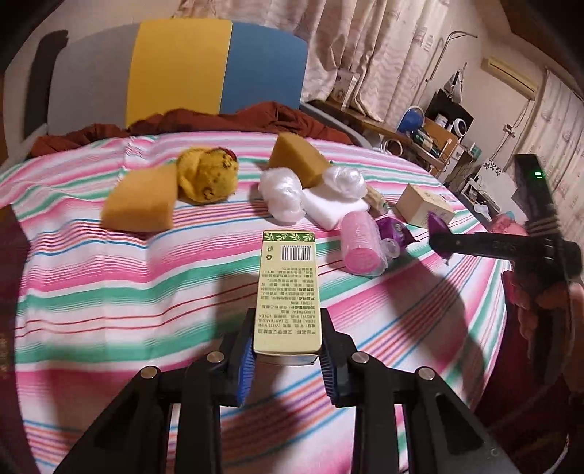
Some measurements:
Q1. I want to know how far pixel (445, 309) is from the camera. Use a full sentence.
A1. Looking through the camera, pixel (445, 309) is about 20.4 centimeters away.

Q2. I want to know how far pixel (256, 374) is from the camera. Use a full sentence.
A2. Looking through the camera, pixel (256, 374) is about 12.1 centimeters away.

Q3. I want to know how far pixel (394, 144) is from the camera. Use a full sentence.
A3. Looking through the camera, pixel (394, 144) is about 109.7 centimeters away.

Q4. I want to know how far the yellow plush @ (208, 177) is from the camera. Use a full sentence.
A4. Looking through the camera, the yellow plush @ (208, 177) is about 18.4 centimeters away.

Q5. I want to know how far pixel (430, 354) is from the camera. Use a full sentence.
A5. Looking through the camera, pixel (430, 354) is about 16.0 centimeters away.

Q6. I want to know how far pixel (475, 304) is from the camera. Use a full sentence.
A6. Looking through the camera, pixel (475, 304) is about 22.8 centimeters away.

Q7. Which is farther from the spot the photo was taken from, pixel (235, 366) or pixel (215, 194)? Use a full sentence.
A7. Between pixel (235, 366) and pixel (215, 194), the object deeper in the scene is pixel (215, 194).

